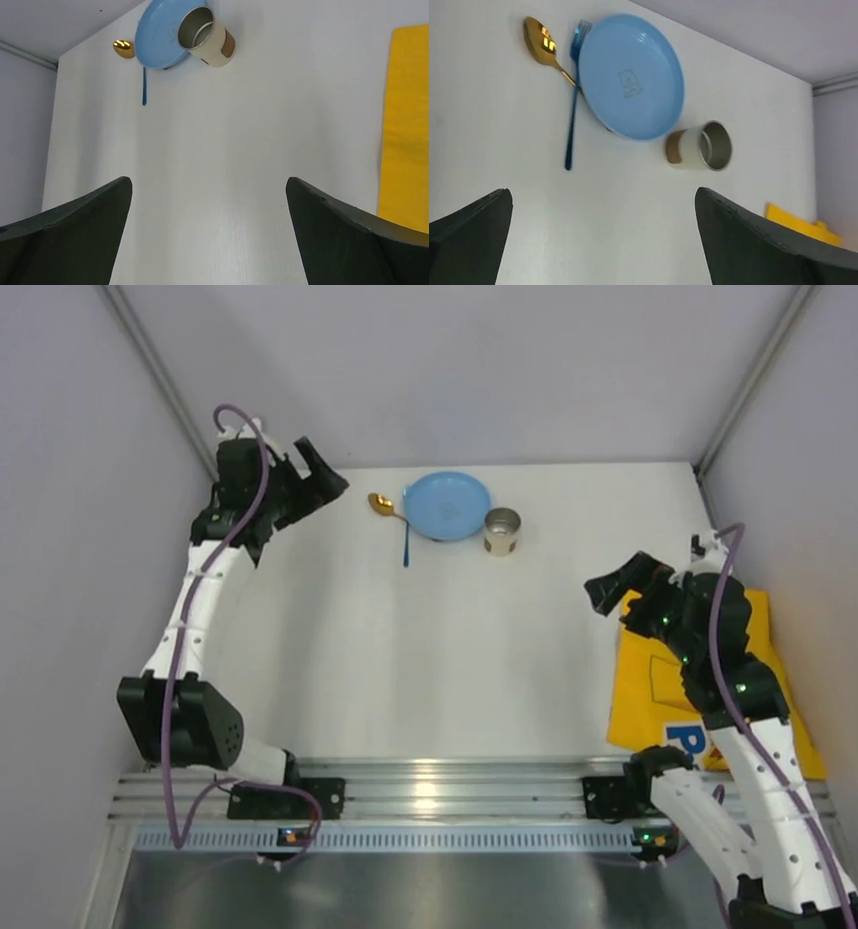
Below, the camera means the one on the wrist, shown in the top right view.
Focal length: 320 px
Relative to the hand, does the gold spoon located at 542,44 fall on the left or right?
Left, that's it.
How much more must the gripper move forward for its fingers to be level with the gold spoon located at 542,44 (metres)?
0.297 m more.
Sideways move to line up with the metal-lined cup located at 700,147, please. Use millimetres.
160 mm right.
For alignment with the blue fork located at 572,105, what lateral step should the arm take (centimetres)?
4.3 cm left or so.
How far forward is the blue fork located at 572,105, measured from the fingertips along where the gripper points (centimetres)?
Still 26.7 cm.
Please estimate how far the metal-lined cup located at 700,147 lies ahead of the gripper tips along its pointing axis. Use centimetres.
26.7 cm ahead.
